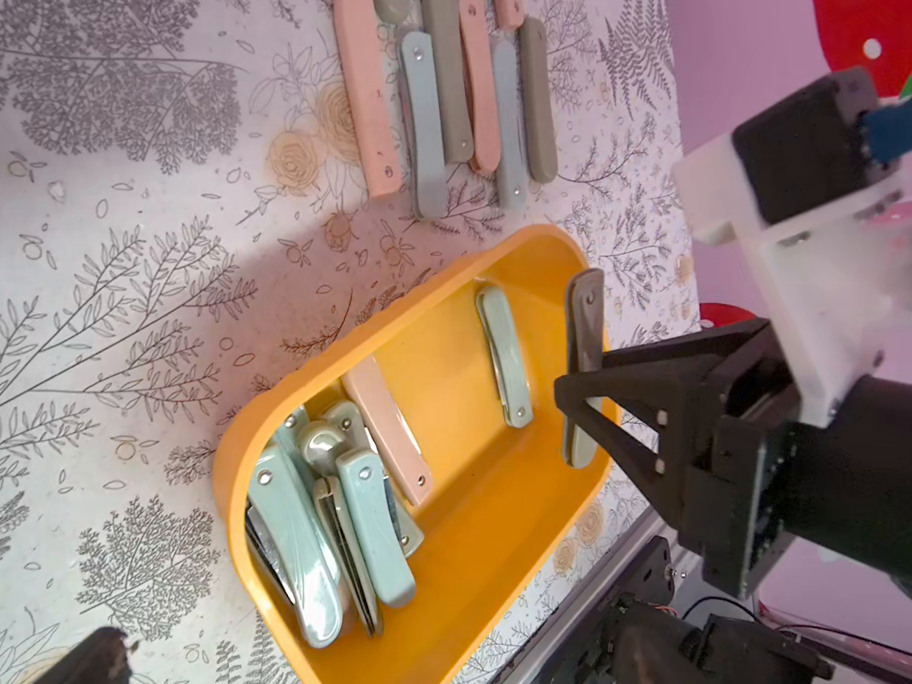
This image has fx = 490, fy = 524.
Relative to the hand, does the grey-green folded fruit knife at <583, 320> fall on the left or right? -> right
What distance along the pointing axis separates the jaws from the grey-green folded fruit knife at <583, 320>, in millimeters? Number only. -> 157
